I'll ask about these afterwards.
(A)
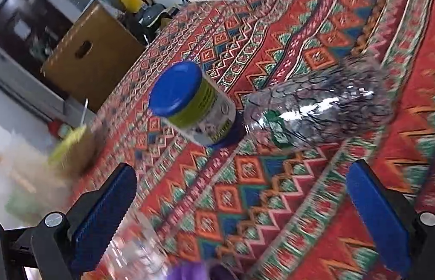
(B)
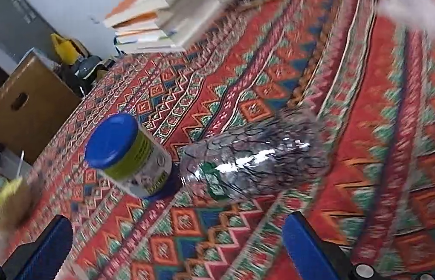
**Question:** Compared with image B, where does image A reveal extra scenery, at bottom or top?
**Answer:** bottom

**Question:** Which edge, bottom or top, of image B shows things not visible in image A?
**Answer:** top

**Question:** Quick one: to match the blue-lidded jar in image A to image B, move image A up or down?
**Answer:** down

